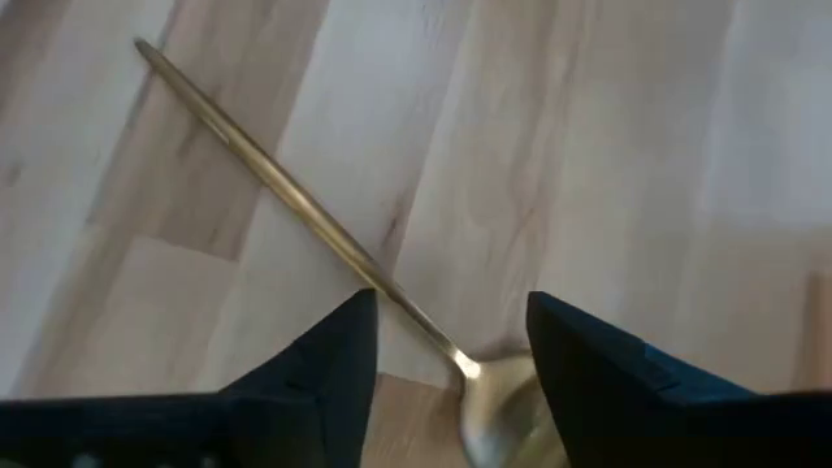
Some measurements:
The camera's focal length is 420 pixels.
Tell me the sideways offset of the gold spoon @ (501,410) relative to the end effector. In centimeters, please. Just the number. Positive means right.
1.2
